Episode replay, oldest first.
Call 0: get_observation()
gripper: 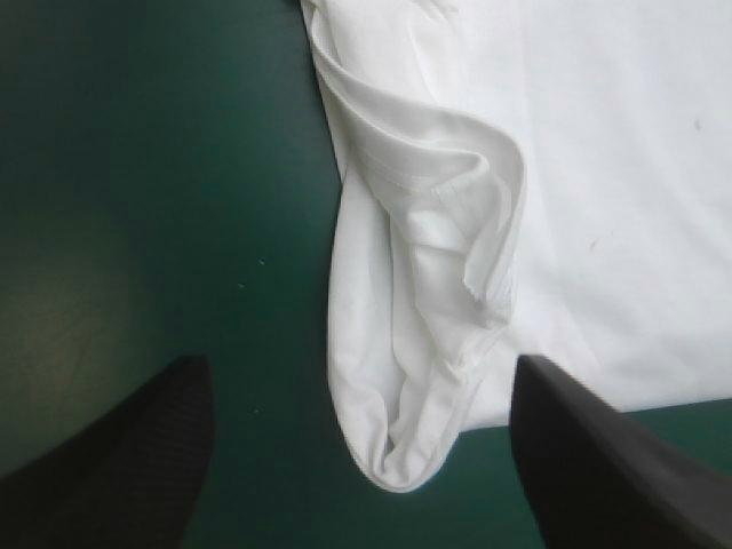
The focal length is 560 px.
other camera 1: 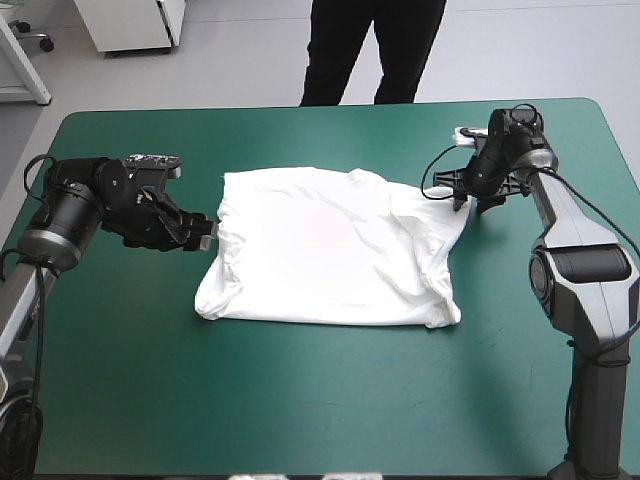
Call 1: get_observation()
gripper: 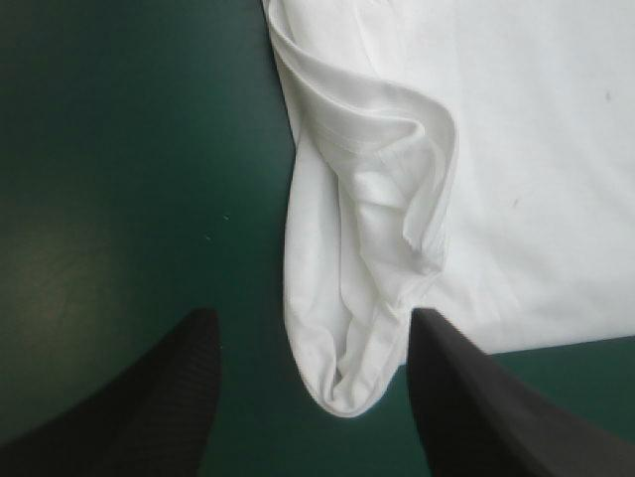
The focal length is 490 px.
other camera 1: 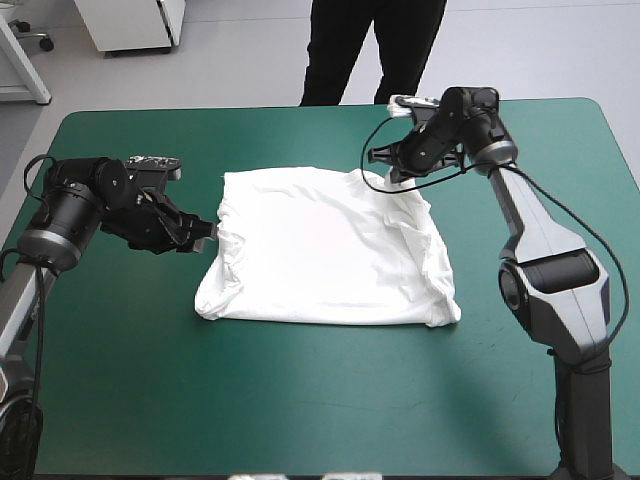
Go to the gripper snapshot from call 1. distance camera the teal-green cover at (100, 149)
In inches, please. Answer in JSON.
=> {"answer_in": 9.2}
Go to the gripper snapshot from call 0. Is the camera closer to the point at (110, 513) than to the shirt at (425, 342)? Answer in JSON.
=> {"answer": true}
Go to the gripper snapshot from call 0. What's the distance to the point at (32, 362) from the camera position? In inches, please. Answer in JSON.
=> {"answer_in": 9.3}
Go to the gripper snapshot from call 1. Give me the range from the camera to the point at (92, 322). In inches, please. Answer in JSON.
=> {"answer_in": 9.4}
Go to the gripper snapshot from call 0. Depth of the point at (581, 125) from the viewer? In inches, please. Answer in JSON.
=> {"answer_in": 9.9}
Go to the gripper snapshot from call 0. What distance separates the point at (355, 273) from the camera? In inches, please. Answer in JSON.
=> {"answer_in": 9.3}
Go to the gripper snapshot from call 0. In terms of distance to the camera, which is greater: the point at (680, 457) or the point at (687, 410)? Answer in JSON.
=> {"answer": "point at (687, 410)"}
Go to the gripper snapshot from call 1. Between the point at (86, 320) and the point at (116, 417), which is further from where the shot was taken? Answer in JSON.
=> {"answer": "point at (86, 320)"}
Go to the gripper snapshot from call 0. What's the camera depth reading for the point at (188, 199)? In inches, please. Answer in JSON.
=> {"answer_in": 9.4}
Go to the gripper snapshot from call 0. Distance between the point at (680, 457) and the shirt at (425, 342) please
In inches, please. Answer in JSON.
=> {"answer_in": 6.4}
